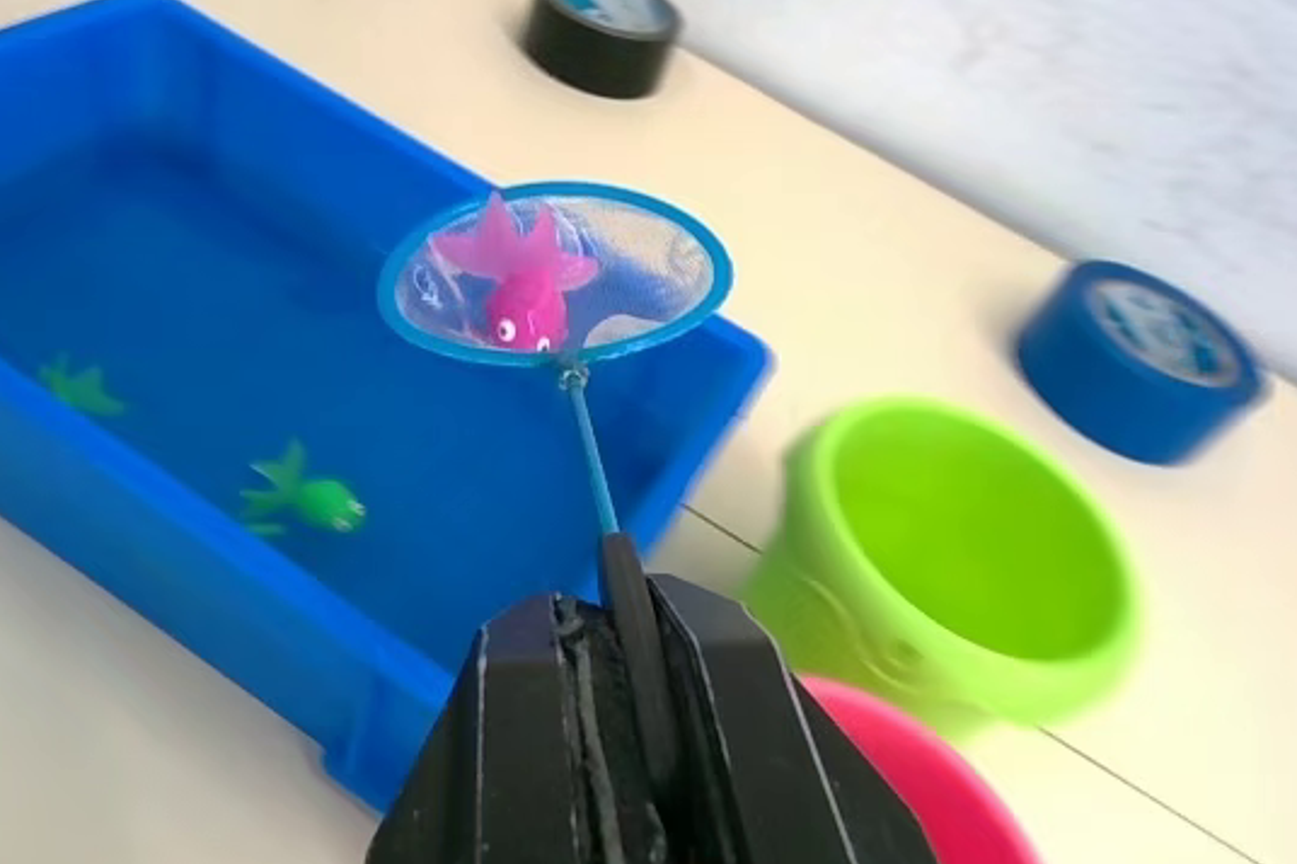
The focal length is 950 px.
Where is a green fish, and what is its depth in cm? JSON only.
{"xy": [325, 504], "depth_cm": 31.0}
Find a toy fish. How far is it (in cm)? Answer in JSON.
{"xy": [531, 269], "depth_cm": 21.5}
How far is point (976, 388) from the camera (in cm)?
51.1
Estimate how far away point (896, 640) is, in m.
0.259
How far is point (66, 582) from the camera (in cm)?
28.9
